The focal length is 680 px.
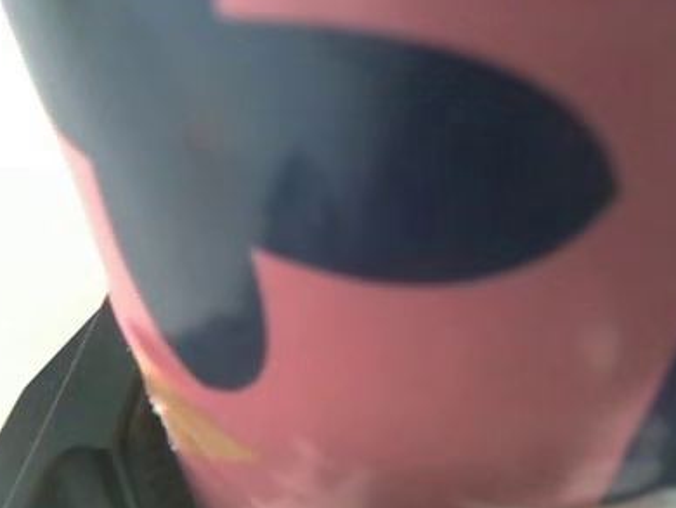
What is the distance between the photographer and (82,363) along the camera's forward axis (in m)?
0.068

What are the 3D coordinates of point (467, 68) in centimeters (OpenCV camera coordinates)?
(0.7, -1.1, 3.8)

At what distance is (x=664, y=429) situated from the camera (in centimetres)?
5.5

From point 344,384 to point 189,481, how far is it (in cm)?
2.3

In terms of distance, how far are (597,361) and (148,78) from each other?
38 mm

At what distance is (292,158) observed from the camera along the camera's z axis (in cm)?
4.4

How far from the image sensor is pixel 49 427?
6.3cm

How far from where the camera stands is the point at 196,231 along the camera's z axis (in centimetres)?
5.1

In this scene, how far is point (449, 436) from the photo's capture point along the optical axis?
55 mm

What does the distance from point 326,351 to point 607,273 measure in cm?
2.1

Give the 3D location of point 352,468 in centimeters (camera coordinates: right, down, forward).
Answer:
(0.1, 1.8, 5.9)

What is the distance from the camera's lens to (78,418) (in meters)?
0.063

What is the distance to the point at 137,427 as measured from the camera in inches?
2.51

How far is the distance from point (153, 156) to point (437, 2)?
23 millimetres

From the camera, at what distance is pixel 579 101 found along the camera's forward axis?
39mm

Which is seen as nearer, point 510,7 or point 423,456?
point 510,7

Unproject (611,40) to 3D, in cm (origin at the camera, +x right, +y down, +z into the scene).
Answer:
(1.5, -1.2, 3.7)
